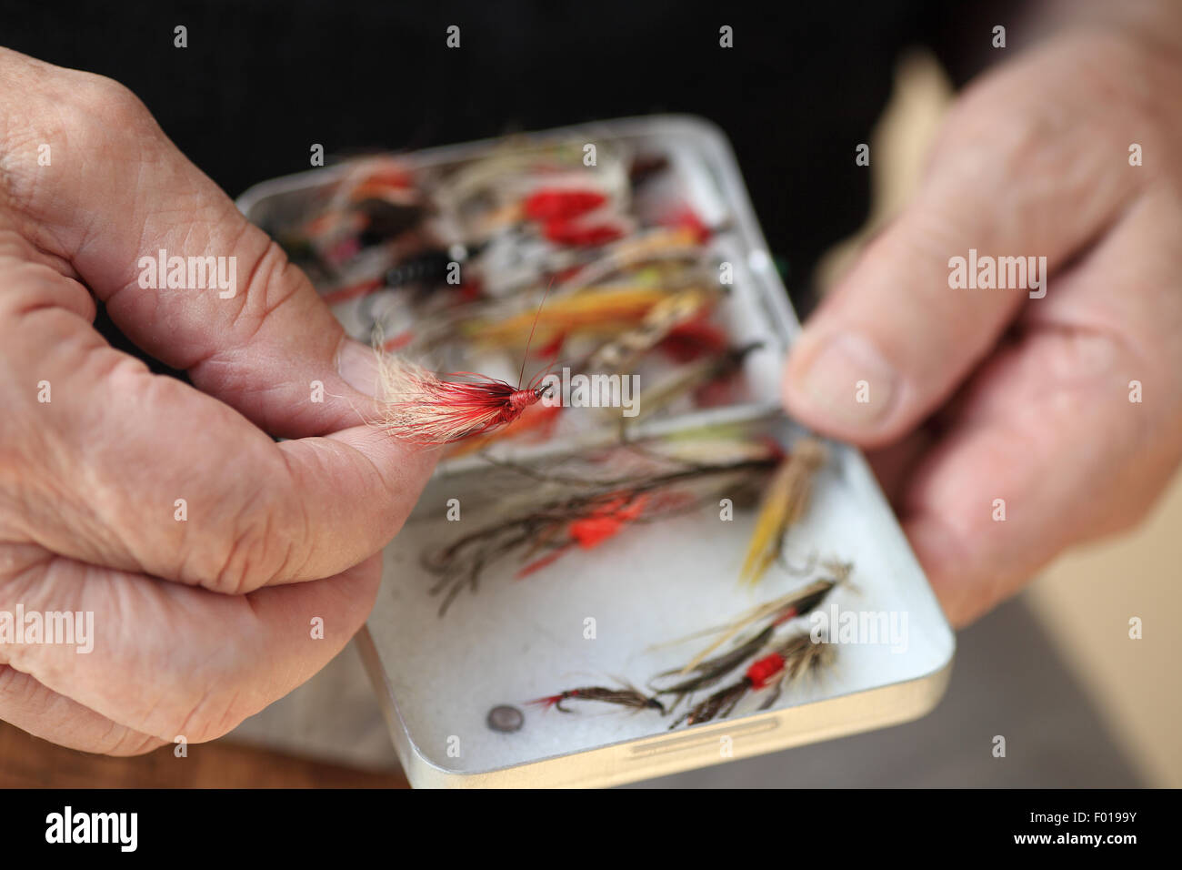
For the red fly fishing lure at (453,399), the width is 12 millimetres.
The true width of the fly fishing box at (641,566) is 100 millimetres.
